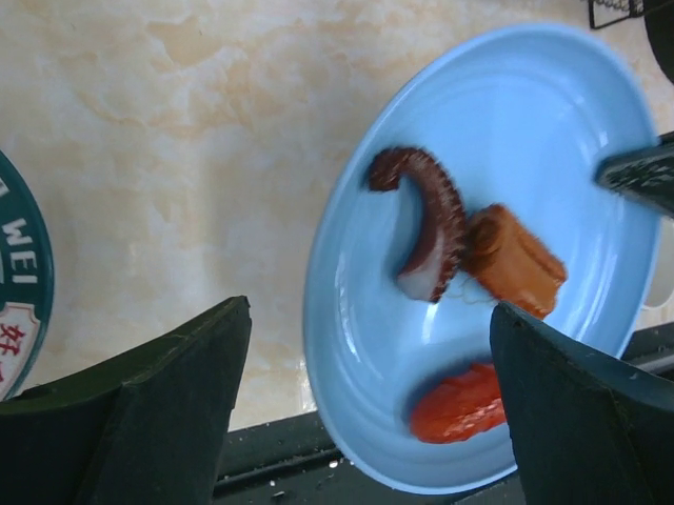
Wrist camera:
Question: Next, the distance between the point at (x=629, y=32) and the point at (x=124, y=308). I need it in centimetres.
Answer: About 57.6 centimetres, straight-line.

Question: How much farther from the camera is the point at (x=192, y=37) than the point at (x=449, y=409)? I need it in centimetres.
Answer: Estimated 9.2 centimetres.

Question: What's the depth of the point at (x=124, y=308) in this frame? I need it in centimetres.
Answer: Its depth is about 26.5 centimetres.

Question: Could you estimate how far the point at (x=461, y=193) is from the camera? I need it in centimetres.
Answer: 18.7 centimetres from the camera.

